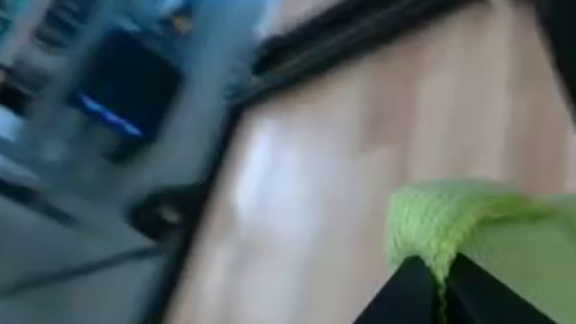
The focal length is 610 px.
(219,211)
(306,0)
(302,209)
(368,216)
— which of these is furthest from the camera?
(306,0)

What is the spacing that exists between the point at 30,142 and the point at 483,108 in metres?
3.322

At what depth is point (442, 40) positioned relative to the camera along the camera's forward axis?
0.436 metres

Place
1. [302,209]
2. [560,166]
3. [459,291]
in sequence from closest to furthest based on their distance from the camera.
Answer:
1. [459,291]
2. [560,166]
3. [302,209]

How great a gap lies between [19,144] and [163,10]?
3.806ft

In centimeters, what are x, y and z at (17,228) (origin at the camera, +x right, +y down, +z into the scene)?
(-160.8, 40.3, 390.2)

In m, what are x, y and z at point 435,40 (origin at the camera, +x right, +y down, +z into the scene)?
(0.111, -0.091, 0.442)

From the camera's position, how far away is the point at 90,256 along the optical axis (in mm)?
3153

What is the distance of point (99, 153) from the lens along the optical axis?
3.516m

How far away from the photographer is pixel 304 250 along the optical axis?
0.431 meters

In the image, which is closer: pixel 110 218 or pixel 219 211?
pixel 219 211

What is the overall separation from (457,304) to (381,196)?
31.5 cm

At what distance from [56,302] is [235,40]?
159.1 centimetres

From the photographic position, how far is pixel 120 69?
327.3cm

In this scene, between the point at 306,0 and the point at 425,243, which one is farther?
the point at 306,0

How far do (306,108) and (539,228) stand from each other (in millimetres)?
426

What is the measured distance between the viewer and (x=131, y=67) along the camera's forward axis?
3296 millimetres

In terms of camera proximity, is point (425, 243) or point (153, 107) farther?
point (153, 107)

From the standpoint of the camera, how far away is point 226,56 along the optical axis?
3.185 metres

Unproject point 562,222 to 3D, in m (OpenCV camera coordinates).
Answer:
(0.060, 0.013, 0.124)

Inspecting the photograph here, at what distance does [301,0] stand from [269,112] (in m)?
0.147

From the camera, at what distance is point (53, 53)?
3.392 metres

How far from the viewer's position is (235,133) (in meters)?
0.623
